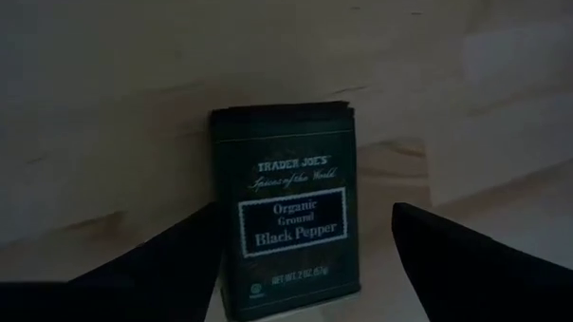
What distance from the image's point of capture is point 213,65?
13.5 centimetres

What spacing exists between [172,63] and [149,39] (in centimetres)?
1.3

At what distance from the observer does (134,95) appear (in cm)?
12.6

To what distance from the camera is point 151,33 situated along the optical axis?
0.413 feet

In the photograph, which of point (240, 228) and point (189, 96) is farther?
point (189, 96)

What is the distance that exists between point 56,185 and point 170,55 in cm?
7.0

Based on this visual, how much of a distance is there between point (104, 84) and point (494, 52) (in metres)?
0.210

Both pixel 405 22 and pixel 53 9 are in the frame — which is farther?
pixel 405 22

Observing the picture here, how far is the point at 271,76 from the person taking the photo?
0.143m

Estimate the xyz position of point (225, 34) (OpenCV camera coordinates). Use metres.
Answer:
(-0.027, -0.056, 0.135)

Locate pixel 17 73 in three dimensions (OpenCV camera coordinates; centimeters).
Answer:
(-10.1, -3.3, 11.3)

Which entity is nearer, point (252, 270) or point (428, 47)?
point (252, 270)

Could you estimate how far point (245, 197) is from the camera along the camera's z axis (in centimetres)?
11.2

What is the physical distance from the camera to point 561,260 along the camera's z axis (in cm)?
22.3

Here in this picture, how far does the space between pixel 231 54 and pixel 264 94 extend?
2.3 centimetres

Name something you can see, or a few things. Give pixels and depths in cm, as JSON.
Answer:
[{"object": "black pepper tin", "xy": [290, 209], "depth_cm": 11.7}]

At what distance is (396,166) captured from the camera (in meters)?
0.170

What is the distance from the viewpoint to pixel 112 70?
12.3cm
